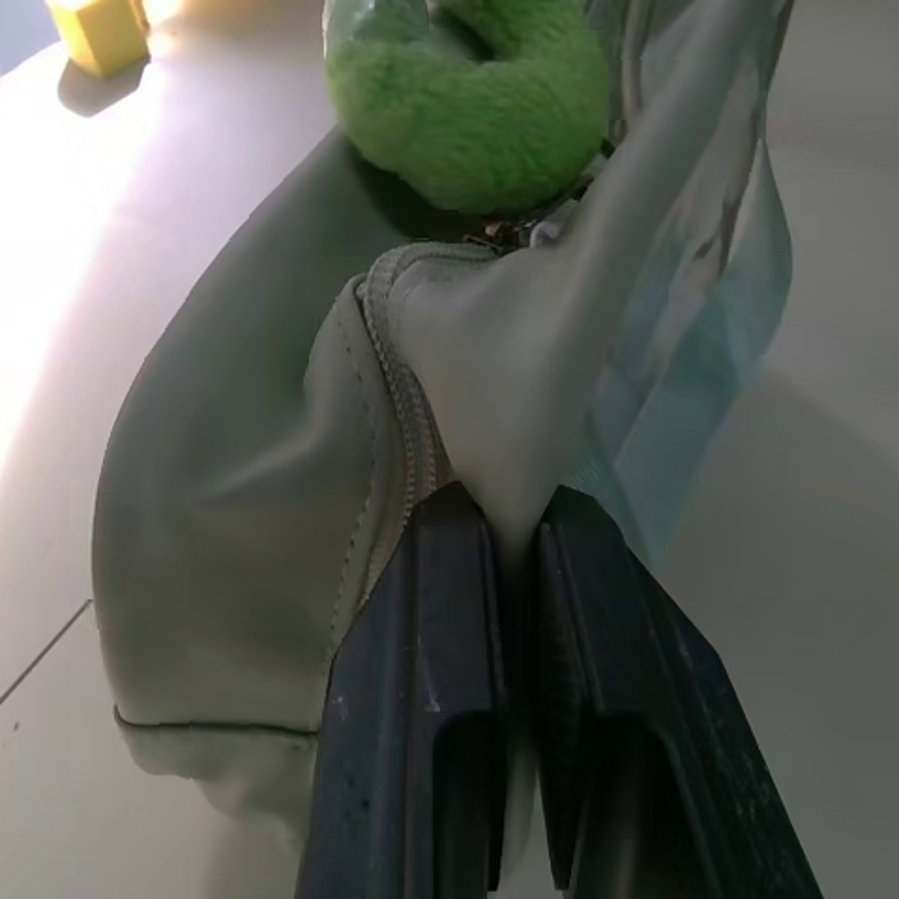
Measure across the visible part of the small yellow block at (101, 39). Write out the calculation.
Actual size ≈ 5.5 cm
Opposite edges: (62, 39), (147, 39)
Apparent size = 147 − 62 = 85 px
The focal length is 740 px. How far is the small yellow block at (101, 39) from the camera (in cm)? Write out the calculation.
Distance = focal length × actual size ÷ apparent size = 740 × 5.5 ÷ 85 = 47.9 cm
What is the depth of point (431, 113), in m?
0.12
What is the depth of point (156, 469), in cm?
10.4
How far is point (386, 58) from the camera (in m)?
0.12
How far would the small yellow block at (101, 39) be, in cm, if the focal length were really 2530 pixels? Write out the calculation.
Distance = focal length × actual size ÷ apparent size = 2530 × 5.5 ÷ 85 = 163.7 cm
